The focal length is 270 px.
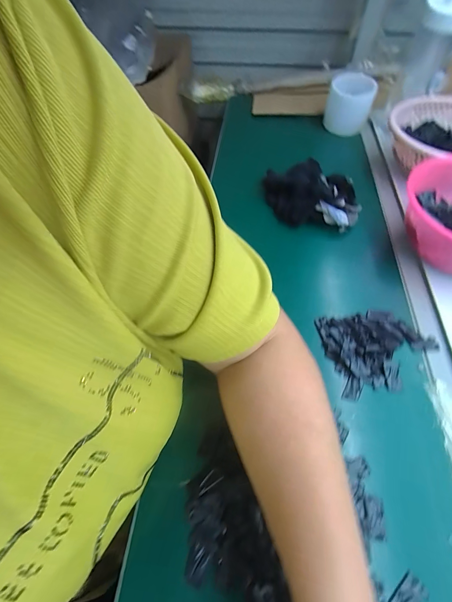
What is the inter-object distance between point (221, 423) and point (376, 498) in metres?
0.160

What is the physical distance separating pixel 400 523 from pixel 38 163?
0.356 meters

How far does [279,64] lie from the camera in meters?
0.847

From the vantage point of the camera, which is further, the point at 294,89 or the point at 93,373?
the point at 294,89

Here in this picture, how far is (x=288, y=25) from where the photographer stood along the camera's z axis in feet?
2.524

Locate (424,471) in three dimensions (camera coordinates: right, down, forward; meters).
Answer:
(0.191, 0.165, 0.240)

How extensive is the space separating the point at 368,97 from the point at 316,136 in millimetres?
124

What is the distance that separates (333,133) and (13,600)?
780mm

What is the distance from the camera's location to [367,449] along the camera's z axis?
25.8 centimetres

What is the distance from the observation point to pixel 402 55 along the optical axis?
2.119ft

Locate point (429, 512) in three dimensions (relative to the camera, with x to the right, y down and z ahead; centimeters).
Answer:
(18.3, 19.1, 22.2)

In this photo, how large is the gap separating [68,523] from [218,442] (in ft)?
0.472

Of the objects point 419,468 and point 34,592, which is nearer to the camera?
point 34,592

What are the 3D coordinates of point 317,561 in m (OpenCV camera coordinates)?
(0.055, 0.156, 0.147)

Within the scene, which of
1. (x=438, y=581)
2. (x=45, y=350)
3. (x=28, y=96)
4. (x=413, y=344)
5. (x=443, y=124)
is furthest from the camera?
(x=443, y=124)

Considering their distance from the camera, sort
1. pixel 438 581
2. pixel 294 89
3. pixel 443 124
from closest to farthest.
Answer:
pixel 438 581, pixel 443 124, pixel 294 89

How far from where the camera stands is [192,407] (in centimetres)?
29.1

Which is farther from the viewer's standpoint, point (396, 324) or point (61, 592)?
point (396, 324)

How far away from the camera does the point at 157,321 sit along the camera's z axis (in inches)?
6.89

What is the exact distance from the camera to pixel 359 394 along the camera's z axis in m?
0.289

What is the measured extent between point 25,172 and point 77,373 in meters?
0.102

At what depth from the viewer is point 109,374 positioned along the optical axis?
0.562 ft

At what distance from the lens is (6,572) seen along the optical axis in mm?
146
